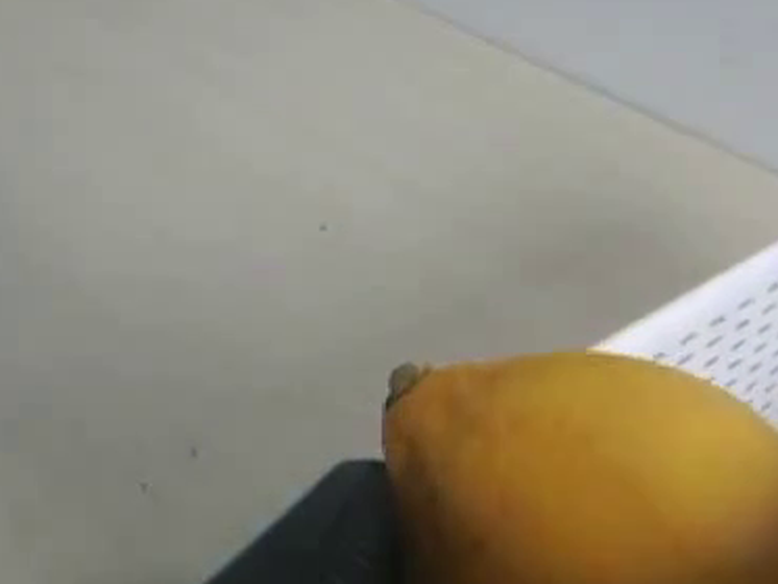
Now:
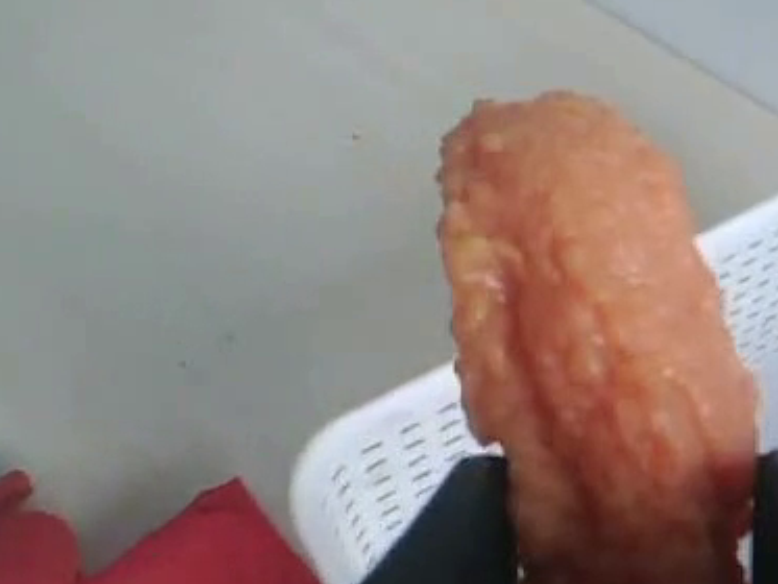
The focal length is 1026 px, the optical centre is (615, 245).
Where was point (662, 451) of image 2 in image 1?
moved
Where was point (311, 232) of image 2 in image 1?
[279, 330]
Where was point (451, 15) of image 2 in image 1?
[418, 98]
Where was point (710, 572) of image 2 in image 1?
on the gripper
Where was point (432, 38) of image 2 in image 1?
[400, 122]
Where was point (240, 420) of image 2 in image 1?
[206, 544]
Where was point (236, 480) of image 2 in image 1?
out of view
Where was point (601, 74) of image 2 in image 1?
[580, 144]
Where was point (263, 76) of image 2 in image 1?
[221, 173]
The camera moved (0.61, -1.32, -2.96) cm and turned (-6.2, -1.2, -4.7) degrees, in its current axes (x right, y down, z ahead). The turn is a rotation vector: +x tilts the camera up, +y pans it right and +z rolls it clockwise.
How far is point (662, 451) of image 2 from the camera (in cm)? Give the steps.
Match in image 1: it moved, so can't triangulate
Depth by eye ~ 10.1 cm
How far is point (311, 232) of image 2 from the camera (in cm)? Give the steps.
Match in image 1: (279, 330)
Lens distortion: small
Corrected for the turn = (279, 330) rotated by (6.2, 1.2, 4.7) degrees = (302, 192)
Disparity in y = 192 - 232 = -40 px
Pixels from centre = 192 - 245 = -53 px
Depth = (focal length * move down - pixels from centre * move ahead) / disparity = (1026 * (-1.32) - (-53) * (-2.96)) / (-40) = (-1354.32 - 156.88) / (-40) = -1511.2 / (-40) = 37.8 cm
